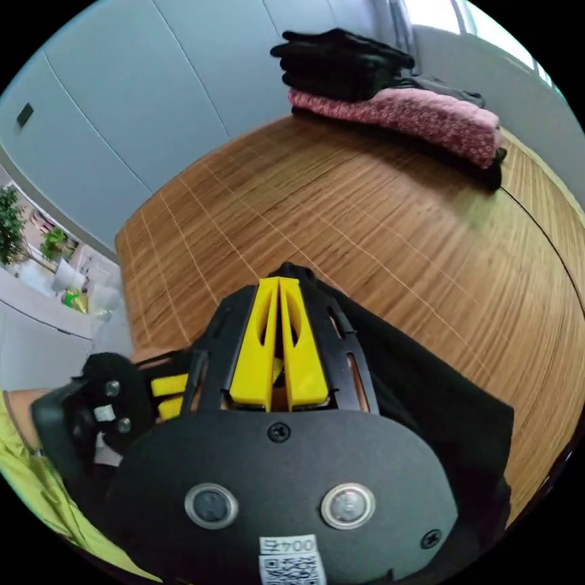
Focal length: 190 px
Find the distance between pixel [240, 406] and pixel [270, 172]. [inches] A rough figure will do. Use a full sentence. The segment joining pixel [240, 406] and pixel [270, 172] has a length of 19in.
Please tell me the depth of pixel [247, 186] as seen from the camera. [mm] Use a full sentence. The depth of pixel [247, 186] is 395mm.
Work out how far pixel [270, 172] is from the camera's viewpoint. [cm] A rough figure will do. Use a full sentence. In camera coordinates, pixel [270, 172] has a depth of 40cm.
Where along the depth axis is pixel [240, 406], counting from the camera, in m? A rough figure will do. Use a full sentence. The camera is separated from pixel [240, 406] by 0.06m.
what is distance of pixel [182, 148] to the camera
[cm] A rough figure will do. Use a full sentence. The depth of pixel [182, 148] is 86cm.
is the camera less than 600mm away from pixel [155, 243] Yes
